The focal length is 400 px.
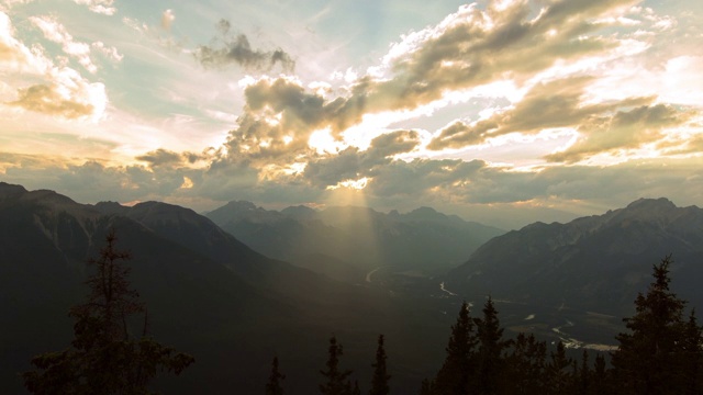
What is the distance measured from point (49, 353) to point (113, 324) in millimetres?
2655

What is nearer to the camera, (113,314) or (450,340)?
(113,314)

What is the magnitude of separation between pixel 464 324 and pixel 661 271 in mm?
18922

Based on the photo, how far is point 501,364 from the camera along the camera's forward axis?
3847cm

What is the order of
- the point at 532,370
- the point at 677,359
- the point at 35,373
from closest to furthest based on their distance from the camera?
the point at 35,373 < the point at 677,359 < the point at 532,370

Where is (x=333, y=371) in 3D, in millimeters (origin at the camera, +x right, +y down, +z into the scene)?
(-2331, 22395, 51375)

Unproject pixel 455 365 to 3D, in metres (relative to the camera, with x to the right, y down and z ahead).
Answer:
(10.87, 17.65, 41.81)

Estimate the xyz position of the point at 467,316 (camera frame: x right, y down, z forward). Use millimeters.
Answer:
(12404, 12757, 42750)

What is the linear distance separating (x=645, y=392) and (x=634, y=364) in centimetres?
177

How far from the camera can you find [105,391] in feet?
55.3

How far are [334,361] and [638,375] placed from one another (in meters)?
33.8

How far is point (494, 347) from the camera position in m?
39.1

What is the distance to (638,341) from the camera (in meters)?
28.3

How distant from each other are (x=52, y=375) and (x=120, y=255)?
532 cm

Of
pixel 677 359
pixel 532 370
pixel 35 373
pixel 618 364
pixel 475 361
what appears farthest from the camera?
pixel 532 370

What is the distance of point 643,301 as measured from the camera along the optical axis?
28250mm

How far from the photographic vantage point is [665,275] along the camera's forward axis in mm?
28500

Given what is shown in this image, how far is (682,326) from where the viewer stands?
89.2 ft

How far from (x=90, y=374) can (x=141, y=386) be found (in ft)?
6.81

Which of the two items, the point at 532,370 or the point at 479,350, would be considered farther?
the point at 532,370

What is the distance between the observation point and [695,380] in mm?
31172

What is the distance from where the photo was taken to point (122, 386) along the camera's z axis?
17.0 meters

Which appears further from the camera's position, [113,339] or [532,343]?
[532,343]
